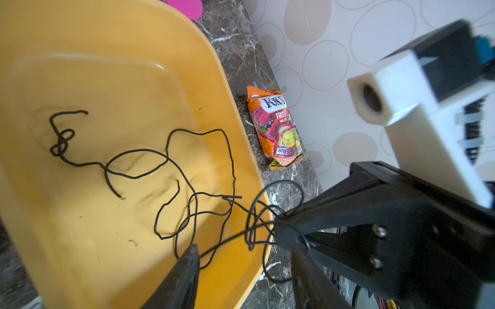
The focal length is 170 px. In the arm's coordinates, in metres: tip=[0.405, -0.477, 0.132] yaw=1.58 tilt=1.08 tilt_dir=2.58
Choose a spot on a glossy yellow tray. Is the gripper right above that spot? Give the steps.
Glossy yellow tray: pixel (119, 59)
Spot straight below the gripper: (160, 243)
Gap right in the picture ≈ -0.070 m
Gap up in the picture ≈ 0.155 m
Picture right, in the arm's axes = (cos(yaw), sin(yaw)) = (cos(1.58), sin(1.58)) = (-0.009, 1.000)
Picture up, in the arm's axes = (-sin(yaw), cos(yaw)) = (-1.000, -0.009)
Move = gap right × picture right + gap up × picture up = -0.070 × (-0.009, 1.000) + 0.155 × (-1.000, -0.009) = (-0.154, -0.071) m
Target = tip + move = (0.405, -0.477) + (-0.154, -0.071) = (0.251, -0.548) m
Distance to move = √((-0.154)² + (-0.071)²) = 0.170 m
Lined up (within 0.02 m)? 0.170 ≥ 0.02, so no
